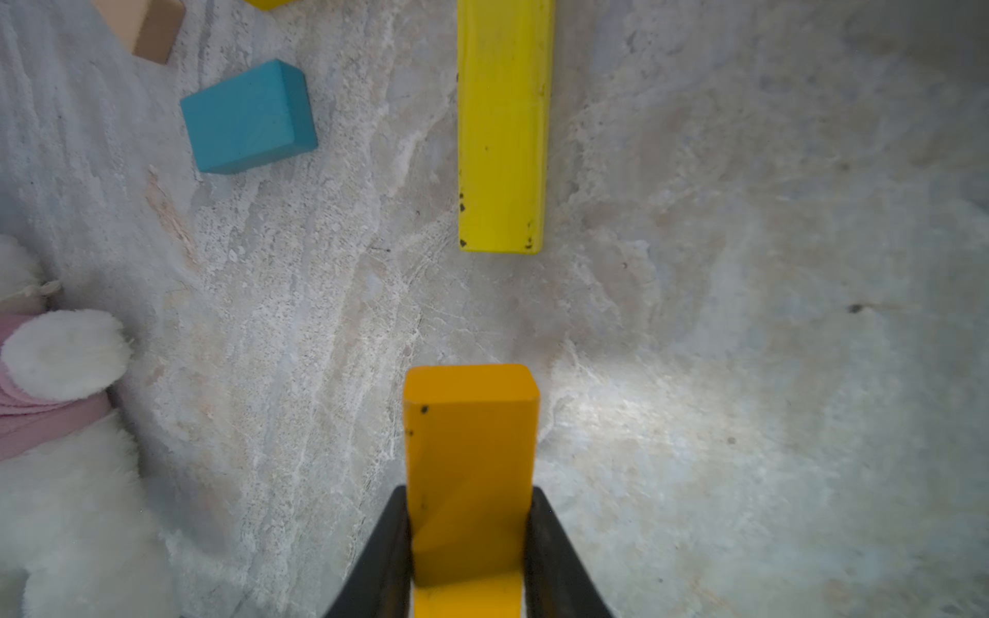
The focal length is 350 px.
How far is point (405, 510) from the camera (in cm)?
8.3
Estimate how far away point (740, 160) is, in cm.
10.6
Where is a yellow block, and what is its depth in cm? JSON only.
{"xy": [502, 29], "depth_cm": 10.6}
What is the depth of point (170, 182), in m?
0.19
